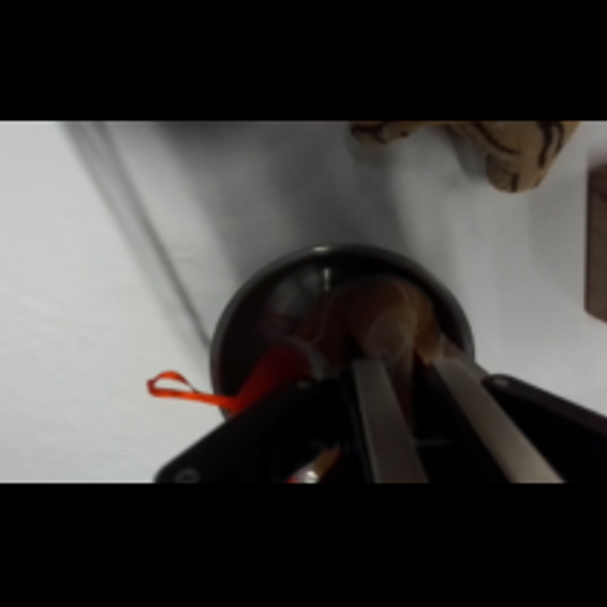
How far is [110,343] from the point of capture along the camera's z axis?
0.230 meters

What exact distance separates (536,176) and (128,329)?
23.9 cm

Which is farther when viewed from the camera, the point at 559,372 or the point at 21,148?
the point at 559,372

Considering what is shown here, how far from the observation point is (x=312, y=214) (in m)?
0.201

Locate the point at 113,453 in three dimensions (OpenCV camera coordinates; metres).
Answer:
(-0.140, 0.111, 0.258)

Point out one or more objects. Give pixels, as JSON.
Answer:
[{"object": "small metal handled bowl", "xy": [237, 326]}, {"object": "potato", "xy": [381, 315]}]

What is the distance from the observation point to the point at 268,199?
199 millimetres

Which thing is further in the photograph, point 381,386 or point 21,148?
point 21,148

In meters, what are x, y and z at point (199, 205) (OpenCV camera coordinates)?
(-0.059, -0.056, 0.201)

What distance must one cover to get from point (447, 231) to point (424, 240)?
0.014 meters

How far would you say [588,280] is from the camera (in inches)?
8.16

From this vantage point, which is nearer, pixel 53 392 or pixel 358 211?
pixel 358 211

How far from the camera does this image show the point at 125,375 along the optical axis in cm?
23.7

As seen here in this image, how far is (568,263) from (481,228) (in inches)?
2.27

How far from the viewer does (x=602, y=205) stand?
186 millimetres

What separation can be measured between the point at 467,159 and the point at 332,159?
0.074m

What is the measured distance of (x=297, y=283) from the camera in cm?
19.3

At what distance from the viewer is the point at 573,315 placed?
214 millimetres
